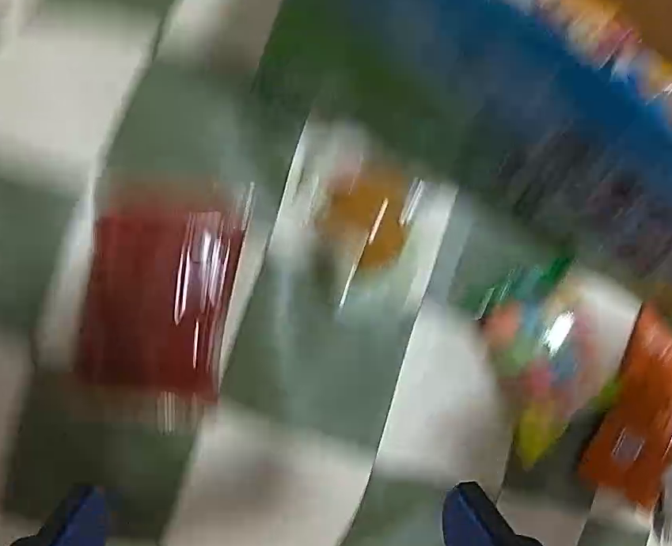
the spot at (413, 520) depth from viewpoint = 19.4 centimetres
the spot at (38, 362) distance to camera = 15.5 centimetres
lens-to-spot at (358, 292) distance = 20.0 centimetres
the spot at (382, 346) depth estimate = 20.1 centimetres
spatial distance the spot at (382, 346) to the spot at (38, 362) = 14.0 centimetres
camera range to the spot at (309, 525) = 18.2 centimetres
